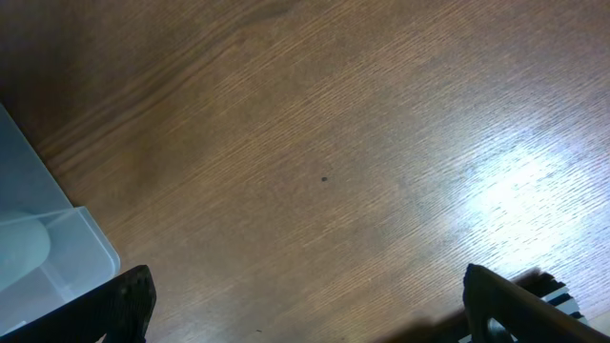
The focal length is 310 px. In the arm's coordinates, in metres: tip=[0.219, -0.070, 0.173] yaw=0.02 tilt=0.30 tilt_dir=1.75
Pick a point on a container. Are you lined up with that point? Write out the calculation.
Container: at (50, 265)
Spot straight below the gripper: (313, 183)
Error right in the picture ≈ -0.258 m
Error up in the picture ≈ -0.085 m
Picture right, in the arm's axes = (cos(yaw), sin(yaw)) = (cos(0.02), sin(0.02)) = (1.000, 0.020)
Picture up, in the arm's axes = (-sin(yaw), cos(yaw)) = (-0.020, 1.000)
Move = error right · picture right + error up · picture up = -0.258 · (1.000, 0.020) + (-0.085) · (-0.020, 1.000) = (-0.256, -0.090) m
Goal = tip + move = (0.219, -0.070) + (-0.256, -0.090) = (-0.037, -0.160) m
Length of the move = √((-0.256)² + (-0.090)²) = 0.271 m
Lined up (within 0.02 m)? 0.271 ≥ 0.02, so no
